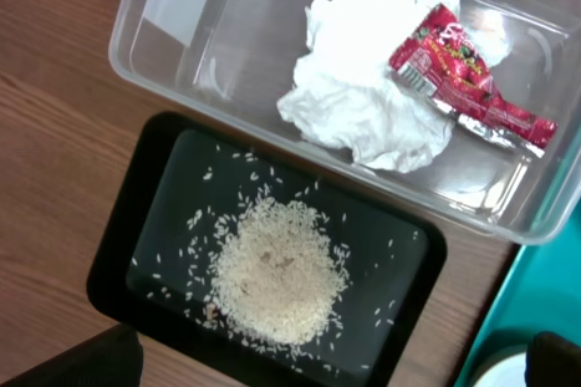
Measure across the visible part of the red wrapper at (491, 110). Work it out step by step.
Real size ≈ 13.1 cm
Edges: (414, 33), (537, 156)
Apparent size = √((537 - 414)² + (156 - 33)²) = 174 px
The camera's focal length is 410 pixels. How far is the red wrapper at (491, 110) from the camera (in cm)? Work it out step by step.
Distance from the camera = focal length · real size / apparent size = 410 · 13.1 / 174 = 30.9 cm
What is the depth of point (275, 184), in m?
0.364
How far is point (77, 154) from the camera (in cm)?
39.2
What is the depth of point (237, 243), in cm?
36.9
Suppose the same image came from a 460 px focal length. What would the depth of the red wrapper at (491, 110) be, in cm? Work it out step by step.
Distance from the camera = focal length · real size / apparent size = 460 · 13.1 / 174 = 34.6 cm
